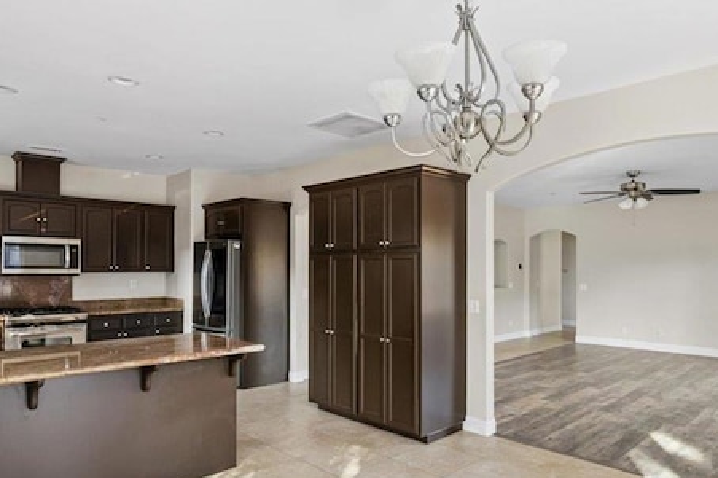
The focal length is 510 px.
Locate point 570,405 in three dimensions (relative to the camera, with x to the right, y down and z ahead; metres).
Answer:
(2.24, 1.76, 5.21)

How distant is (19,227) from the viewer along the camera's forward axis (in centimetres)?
589

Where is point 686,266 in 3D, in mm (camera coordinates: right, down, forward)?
(5480, 470, 8314)

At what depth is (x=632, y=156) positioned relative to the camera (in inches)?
226

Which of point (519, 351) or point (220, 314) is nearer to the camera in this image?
point (220, 314)

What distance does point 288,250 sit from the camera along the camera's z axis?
6.53 m

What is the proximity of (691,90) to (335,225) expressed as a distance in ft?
9.90

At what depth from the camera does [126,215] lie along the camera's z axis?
665cm

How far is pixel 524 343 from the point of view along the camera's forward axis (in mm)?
9670

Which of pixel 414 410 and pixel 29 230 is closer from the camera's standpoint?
pixel 414 410

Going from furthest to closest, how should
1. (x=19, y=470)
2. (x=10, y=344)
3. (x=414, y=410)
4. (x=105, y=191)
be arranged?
(x=105, y=191), (x=10, y=344), (x=414, y=410), (x=19, y=470)

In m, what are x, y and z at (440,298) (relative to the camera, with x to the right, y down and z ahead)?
(0.70, 0.51, 4.31)

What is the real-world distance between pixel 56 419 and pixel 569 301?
12.3 meters

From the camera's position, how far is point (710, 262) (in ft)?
26.5

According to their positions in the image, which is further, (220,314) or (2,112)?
(220,314)

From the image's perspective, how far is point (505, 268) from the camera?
10339 millimetres

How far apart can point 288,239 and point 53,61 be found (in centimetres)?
346

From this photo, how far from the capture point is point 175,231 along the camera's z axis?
23.1 feet

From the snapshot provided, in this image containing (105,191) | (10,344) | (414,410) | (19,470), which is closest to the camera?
(19,470)

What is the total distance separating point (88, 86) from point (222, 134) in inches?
55.2

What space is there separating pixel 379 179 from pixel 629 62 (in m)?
2.08

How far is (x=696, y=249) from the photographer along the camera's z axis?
8222 millimetres

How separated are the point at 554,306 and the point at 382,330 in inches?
329
